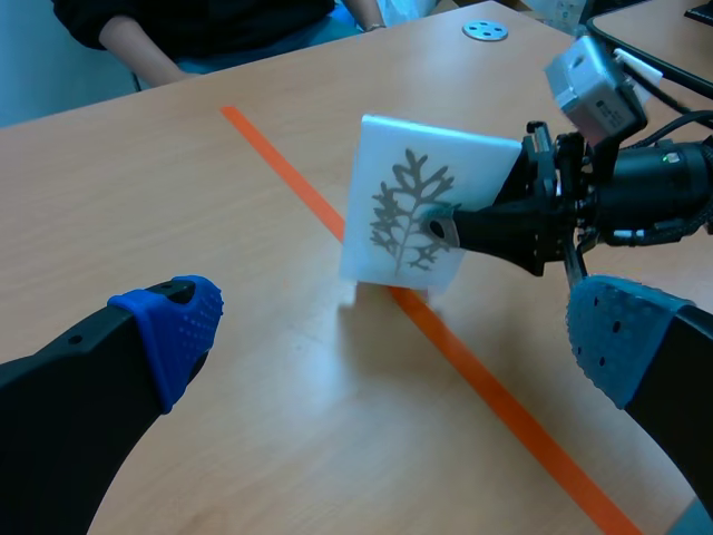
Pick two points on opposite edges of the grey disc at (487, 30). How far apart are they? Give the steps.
Real span ≈ 7.6 cm
Edges: (464, 30), (507, 30)
Apparent span = 507 - 464 = 43 px
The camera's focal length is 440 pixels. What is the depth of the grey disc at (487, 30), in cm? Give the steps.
Depth = focal length · real span / apparent span = 440 · 7.6 / 43 = 77.8 cm
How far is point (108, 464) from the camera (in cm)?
8.1
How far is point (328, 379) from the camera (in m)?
0.330
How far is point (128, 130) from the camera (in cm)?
51.8
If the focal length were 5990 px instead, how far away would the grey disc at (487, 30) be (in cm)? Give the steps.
Depth = focal length · real span / apparent span = 5990 · 7.6 / 43 = 1058.7 cm
